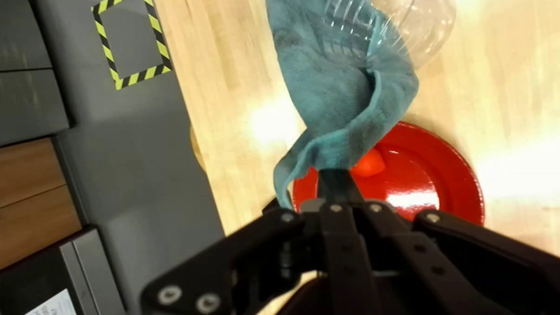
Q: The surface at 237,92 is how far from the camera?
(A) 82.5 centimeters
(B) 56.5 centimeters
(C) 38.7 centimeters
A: B
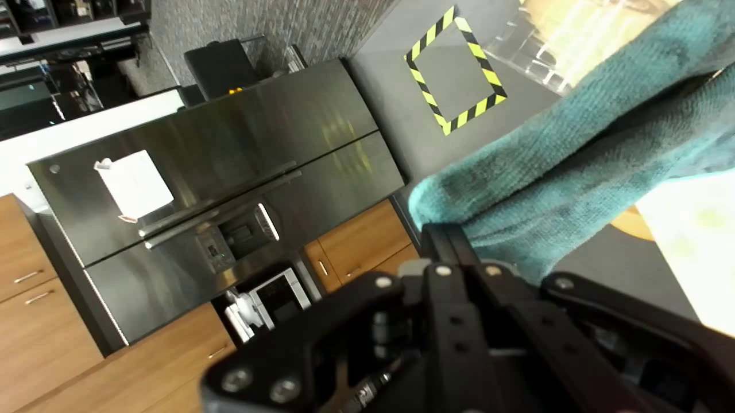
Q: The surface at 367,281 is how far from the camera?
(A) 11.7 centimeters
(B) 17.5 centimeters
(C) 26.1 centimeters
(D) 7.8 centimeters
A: A
